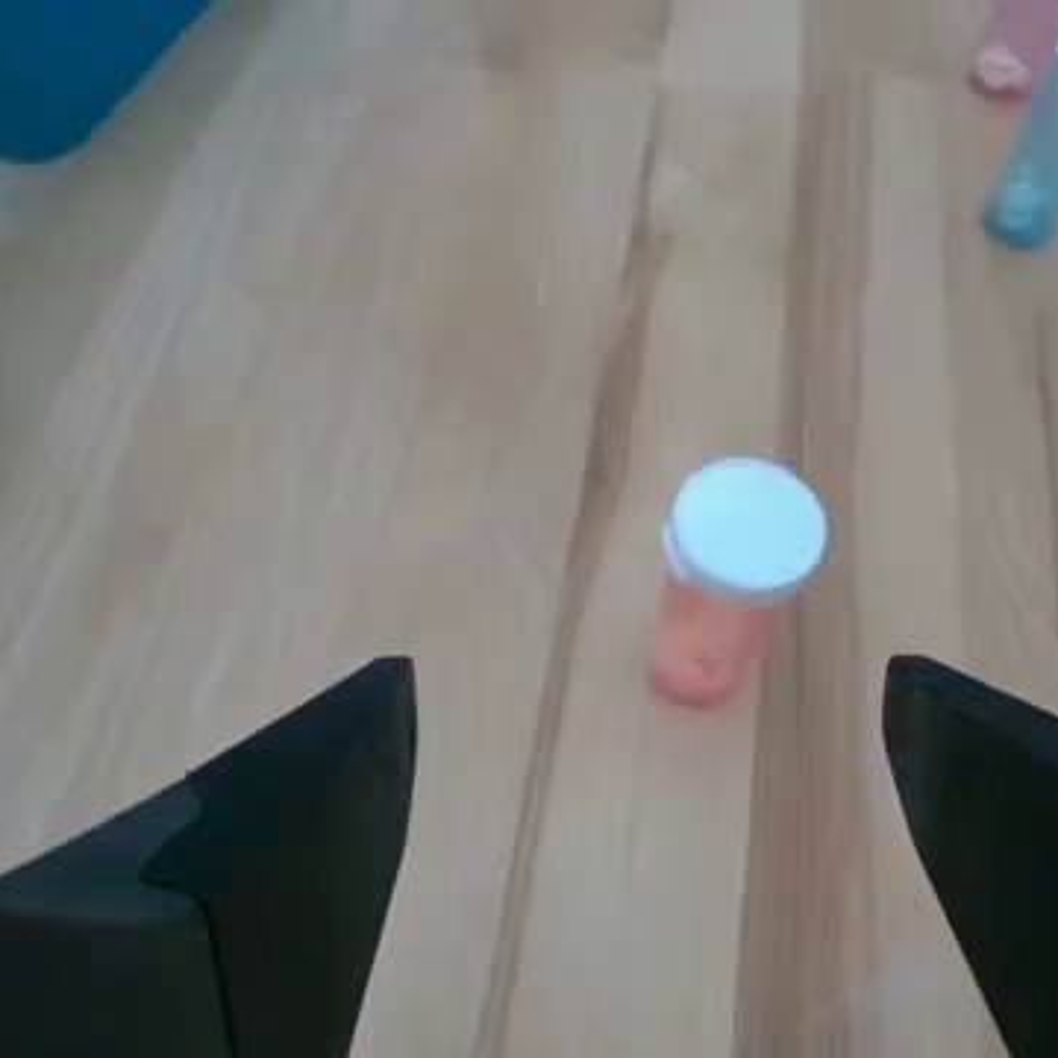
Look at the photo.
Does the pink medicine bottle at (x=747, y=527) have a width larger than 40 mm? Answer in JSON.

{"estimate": false}

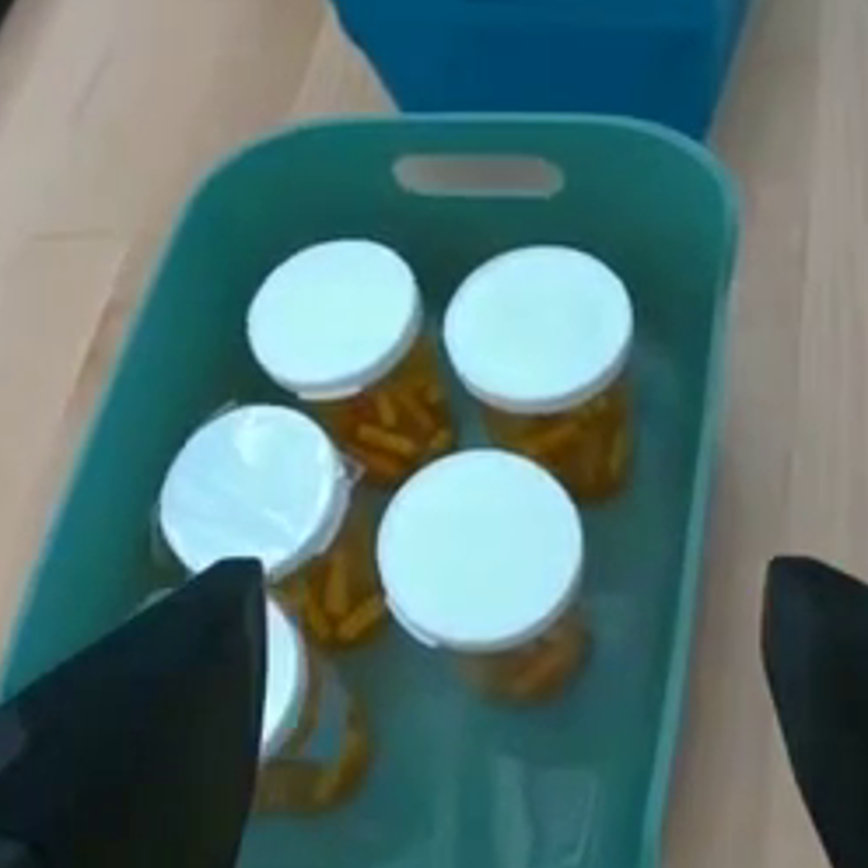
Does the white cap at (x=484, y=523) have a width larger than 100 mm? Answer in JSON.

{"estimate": false}

